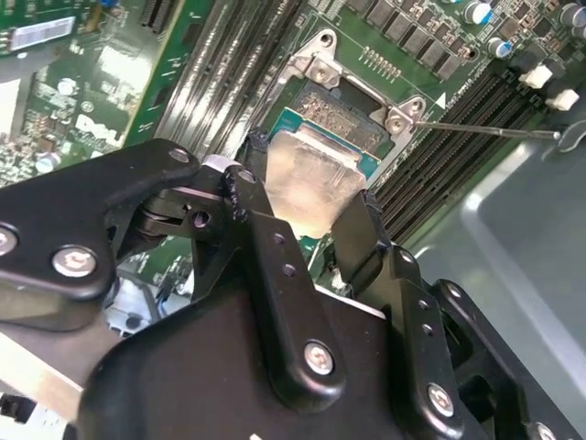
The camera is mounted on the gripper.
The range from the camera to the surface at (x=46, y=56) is 127 mm.
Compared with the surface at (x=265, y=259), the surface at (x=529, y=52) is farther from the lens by 77 mm.
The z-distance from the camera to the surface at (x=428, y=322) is 90 mm.
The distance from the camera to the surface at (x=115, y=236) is 81 mm.
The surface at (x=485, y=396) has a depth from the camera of 93 mm.
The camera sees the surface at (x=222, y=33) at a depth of 159 mm.
